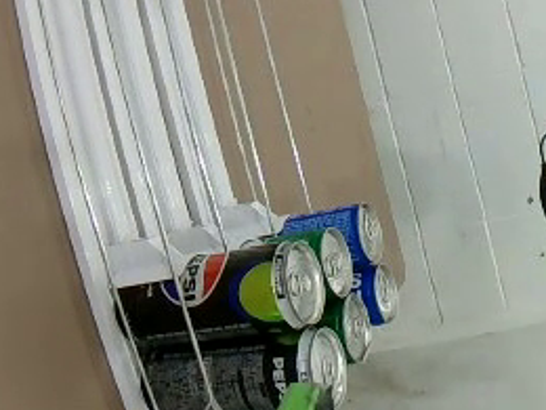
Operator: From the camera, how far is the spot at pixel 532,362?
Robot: 195.9 cm
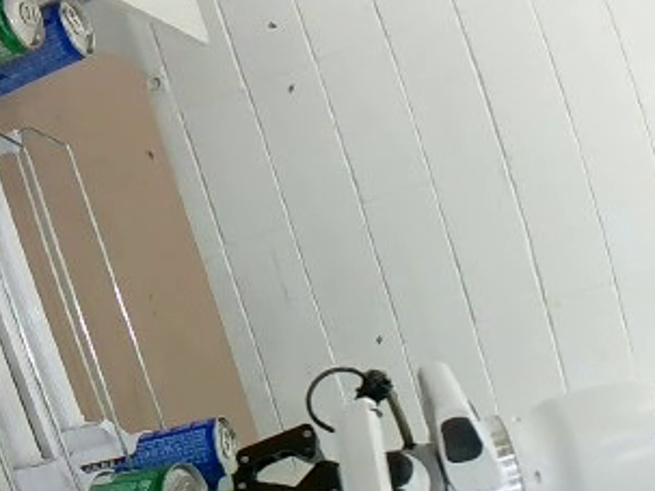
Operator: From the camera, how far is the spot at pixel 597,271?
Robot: 193.5 cm
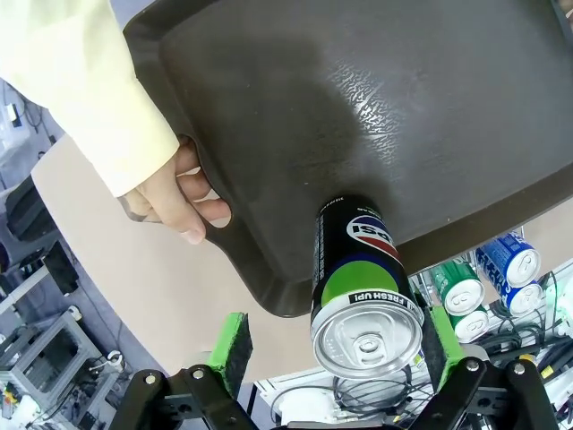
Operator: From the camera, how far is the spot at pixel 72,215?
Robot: 50.3 cm
